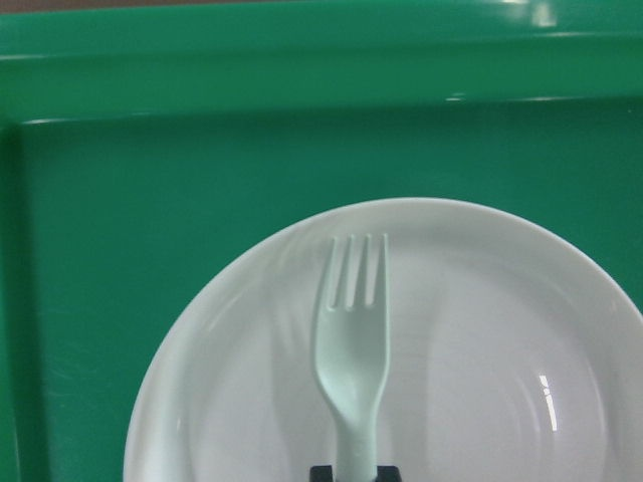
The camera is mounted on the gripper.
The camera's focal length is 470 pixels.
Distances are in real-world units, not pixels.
How far from point (202,182) is point (400,261)? No need to be exact. 3 inches.
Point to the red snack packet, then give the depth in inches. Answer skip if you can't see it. skip
is there a pale fork here Yes.
Which has the lower depth value, point (93,73) or point (273,452)? Point (93,73).
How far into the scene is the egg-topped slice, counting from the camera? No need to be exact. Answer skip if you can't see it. skip
